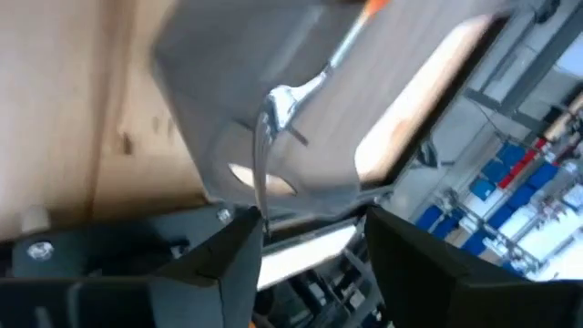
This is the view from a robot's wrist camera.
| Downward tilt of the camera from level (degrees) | 34 deg |
